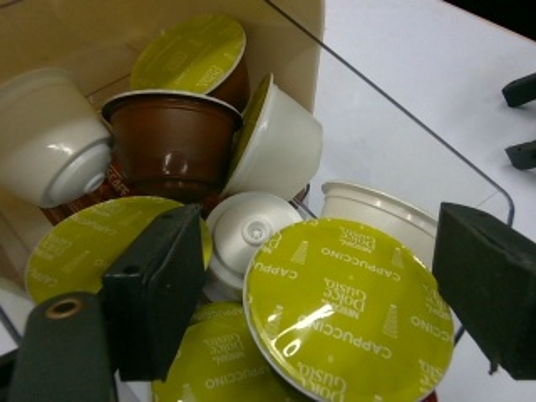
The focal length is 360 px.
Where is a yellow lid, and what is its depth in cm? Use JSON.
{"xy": [350, 317], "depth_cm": 8.4}
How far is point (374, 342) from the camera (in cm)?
8.1
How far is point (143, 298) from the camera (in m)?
0.06
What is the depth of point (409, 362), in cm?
8.0
